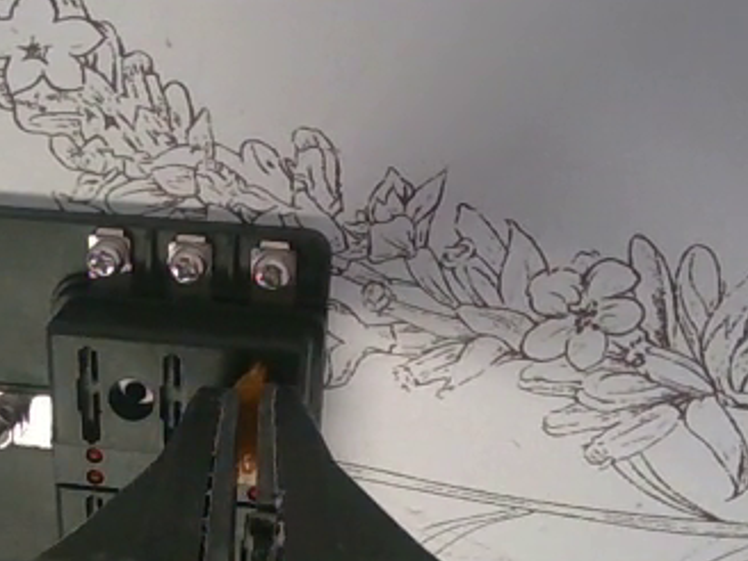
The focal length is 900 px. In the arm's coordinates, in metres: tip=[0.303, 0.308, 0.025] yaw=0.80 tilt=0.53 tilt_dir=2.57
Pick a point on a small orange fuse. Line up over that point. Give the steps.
Small orange fuse: pixel (247, 397)
Spot straight below the gripper: (245, 345)
Gap right in the picture ≈ 0.005 m
Gap up in the picture ≈ 0.008 m, after correcting for the viewing angle (in raw pixels, the point is below the landing spot)
Picture right, in the arm's axes = (cos(yaw), sin(yaw)) = (cos(0.80), sin(0.80)) = (0.697, 0.717)
Picture up, in the arm's axes = (-sin(yaw), cos(yaw)) = (-0.717, 0.697)
Move = gap right × picture right + gap up × picture up = 0.005 × (0.697, 0.717) + 0.008 × (-0.717, 0.697) = (-0.002, 0.009) m
New position = tip + move = (0.303, 0.308) + (-0.002, 0.009) = (0.301, 0.317) m
Distance to move = √((-0.002)² + 0.009²) = 0.009 m
Lined up before moving (within 0.02 m)? 0.009 < 0.02, so yes
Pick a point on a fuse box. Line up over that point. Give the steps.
Fuse box: pixel (140, 320)
Spot straight below the gripper: (245, 345)
Gap right in the picture ≈ -0.017 m
Gap up in the picture ≈ 0.010 m
Picture right, in the arm's axes = (cos(yaw), sin(yaw)) = (cos(0.80), sin(0.80)) = (0.697, 0.717)
Picture up, in the arm's axes = (-sin(yaw), cos(yaw)) = (-0.717, 0.697)
Move = gap right × picture right + gap up × picture up = -0.017 × (0.697, 0.717) + 0.010 × (-0.717, 0.697) = (-0.019, -0.005) m
New position = tip + move = (0.303, 0.308) + (-0.019, -0.005) = (0.284, 0.303) m
Distance to move = √((-0.019)² + (-0.005)²) = 0.01965 m
Lined up before moving (within 0.02 m)? 0.01965 < 0.02, so yes
